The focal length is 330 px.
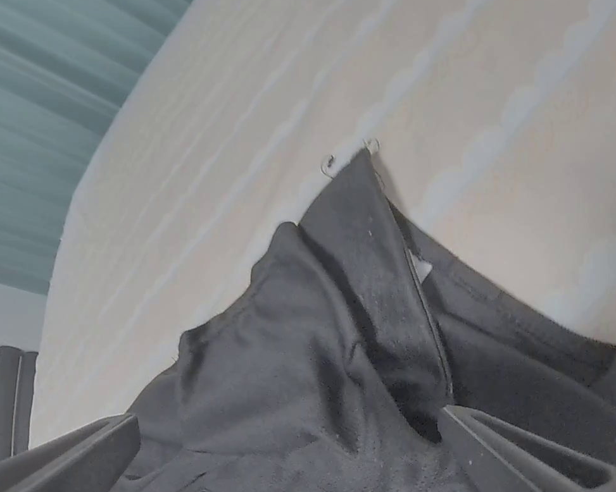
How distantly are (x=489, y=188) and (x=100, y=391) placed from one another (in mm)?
478

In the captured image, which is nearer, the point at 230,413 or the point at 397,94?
the point at 230,413

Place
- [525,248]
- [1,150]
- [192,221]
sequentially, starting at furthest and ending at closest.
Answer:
[1,150] → [192,221] → [525,248]

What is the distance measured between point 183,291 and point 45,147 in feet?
5.478

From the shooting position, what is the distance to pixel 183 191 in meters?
0.358

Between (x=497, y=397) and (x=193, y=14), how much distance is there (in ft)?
3.466

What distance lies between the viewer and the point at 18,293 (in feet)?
6.044

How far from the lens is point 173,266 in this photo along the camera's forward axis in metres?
0.316

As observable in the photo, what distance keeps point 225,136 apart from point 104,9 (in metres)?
1.299

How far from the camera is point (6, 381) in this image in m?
1.496

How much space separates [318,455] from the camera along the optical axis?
13.7 centimetres

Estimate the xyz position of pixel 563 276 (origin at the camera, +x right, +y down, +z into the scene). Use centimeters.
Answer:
(10.0, 1.1, 11.0)

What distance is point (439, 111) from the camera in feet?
0.557

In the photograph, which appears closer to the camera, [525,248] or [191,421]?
[525,248]

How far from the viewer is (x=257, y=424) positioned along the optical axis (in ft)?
0.510

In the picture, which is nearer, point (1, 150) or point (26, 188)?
point (1, 150)

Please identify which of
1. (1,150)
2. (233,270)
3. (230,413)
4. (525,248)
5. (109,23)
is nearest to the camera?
(525,248)

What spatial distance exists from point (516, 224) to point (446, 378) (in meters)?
0.071

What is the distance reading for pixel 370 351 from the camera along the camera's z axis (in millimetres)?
141

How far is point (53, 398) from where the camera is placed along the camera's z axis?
539mm

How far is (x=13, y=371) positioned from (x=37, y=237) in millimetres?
922

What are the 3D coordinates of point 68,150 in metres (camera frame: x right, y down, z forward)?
(-1.211, -0.497, 1.385)

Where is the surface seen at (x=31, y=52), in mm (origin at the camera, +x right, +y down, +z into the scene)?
(-1152, -837, 981)
